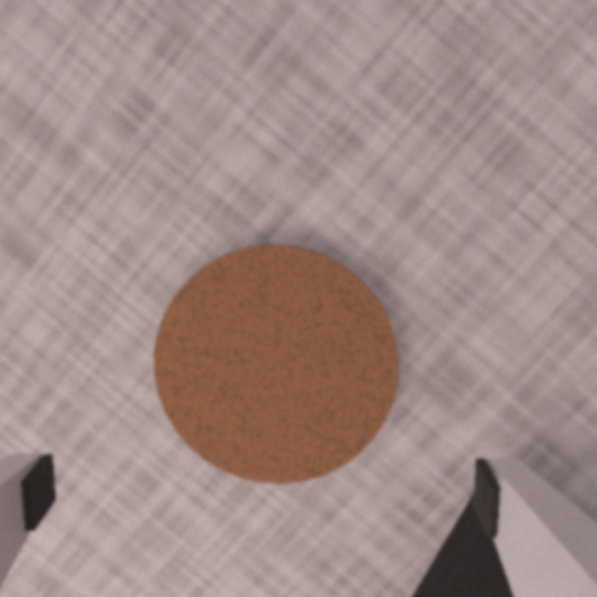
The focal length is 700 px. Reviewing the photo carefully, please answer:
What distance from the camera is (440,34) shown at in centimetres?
24.5

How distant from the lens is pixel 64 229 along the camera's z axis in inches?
10.48

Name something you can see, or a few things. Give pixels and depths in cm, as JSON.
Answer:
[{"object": "coaster", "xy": [276, 365], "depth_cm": 26.7}]

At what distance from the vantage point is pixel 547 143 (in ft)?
0.821

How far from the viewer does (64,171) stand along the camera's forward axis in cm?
26.2

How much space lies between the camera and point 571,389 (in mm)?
267

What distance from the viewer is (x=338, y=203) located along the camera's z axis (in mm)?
259

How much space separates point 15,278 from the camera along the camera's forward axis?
0.889 ft

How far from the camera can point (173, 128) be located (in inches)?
10.11
